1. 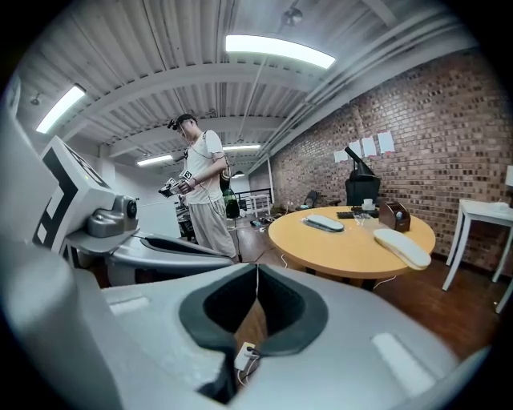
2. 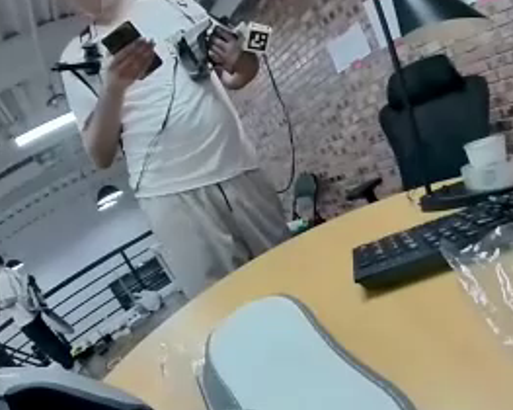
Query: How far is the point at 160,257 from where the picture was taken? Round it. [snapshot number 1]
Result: The camera is 7 cm from the point at 160,257.
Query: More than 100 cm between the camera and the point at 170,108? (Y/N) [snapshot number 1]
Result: Y
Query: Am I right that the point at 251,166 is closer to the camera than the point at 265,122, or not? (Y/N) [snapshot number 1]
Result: N
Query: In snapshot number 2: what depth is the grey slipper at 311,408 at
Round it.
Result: Roughly 14 cm from the viewpoint.
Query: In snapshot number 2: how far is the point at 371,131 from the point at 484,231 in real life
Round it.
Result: ~177 cm
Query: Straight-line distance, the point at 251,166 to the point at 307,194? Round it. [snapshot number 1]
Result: Around 310 cm, point to point.
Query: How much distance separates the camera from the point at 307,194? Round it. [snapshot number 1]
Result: It's 313 cm away.
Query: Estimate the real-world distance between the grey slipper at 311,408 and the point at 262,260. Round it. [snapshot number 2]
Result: They're about 52 cm apart.
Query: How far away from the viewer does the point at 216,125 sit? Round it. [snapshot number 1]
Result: Roughly 260 cm.
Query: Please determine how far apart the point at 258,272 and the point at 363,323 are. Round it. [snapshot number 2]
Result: Estimated: 35 cm.
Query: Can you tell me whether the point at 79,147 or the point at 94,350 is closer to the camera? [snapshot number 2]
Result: That's the point at 94,350.
